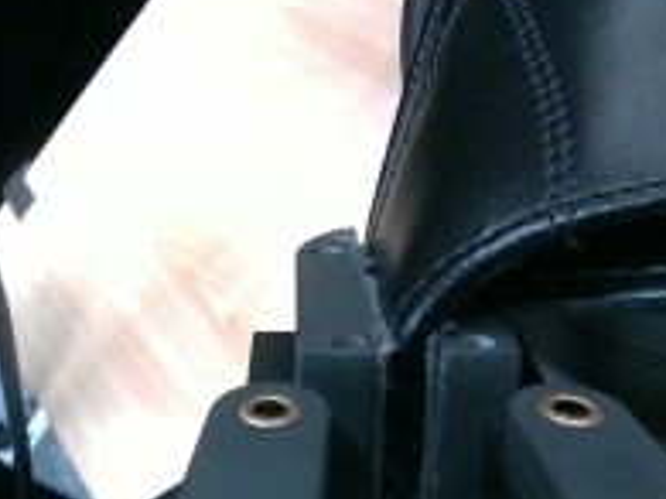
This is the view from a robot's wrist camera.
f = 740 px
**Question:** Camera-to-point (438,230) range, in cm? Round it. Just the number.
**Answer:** 9

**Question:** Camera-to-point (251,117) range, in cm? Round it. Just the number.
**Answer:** 45

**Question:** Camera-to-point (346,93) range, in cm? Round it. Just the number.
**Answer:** 41

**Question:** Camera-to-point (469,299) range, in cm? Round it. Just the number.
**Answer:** 9

